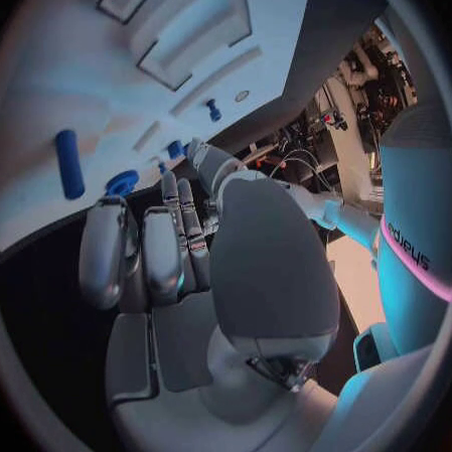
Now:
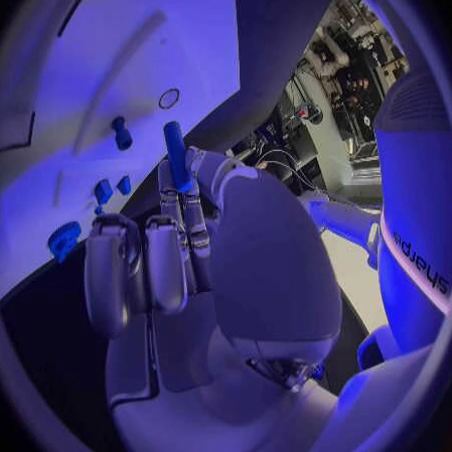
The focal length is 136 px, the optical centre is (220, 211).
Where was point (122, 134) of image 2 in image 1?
[215, 111]
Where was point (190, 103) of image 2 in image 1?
[250, 100]
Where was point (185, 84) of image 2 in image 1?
[253, 88]
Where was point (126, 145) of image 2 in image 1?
[217, 119]
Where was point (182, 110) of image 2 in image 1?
[245, 103]
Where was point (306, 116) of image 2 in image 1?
[331, 122]
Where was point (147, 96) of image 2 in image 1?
[233, 91]
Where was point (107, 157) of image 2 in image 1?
[190, 123]
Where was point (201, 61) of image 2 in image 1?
[266, 77]
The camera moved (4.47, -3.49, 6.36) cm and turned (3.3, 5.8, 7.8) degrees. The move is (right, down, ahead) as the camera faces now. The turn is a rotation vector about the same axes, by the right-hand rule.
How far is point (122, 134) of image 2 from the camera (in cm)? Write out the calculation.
Match in image 1: (215, 111)
Lens distortion: too large to triangulate
Depth by eye ≈ 8.3 cm
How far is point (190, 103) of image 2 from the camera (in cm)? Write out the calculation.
Match in image 1: (250, 100)
Lens distortion: too large to triangulate
Depth by eye ≈ 14.1 cm
